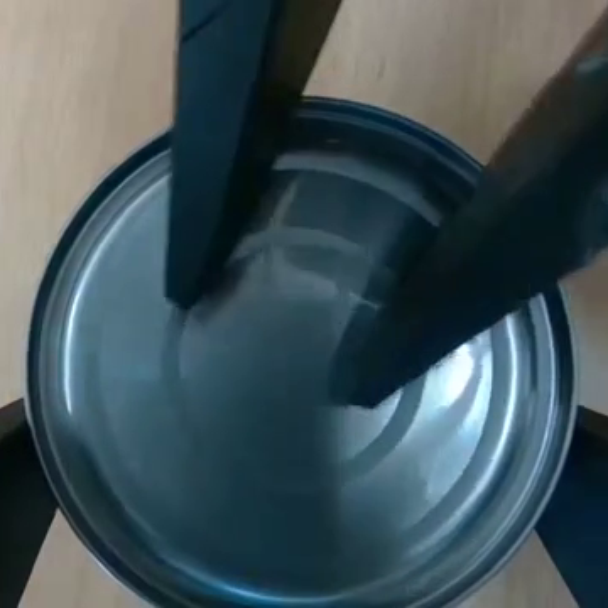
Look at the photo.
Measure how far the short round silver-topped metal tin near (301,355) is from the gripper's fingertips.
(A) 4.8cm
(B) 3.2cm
(B) 3.2cm
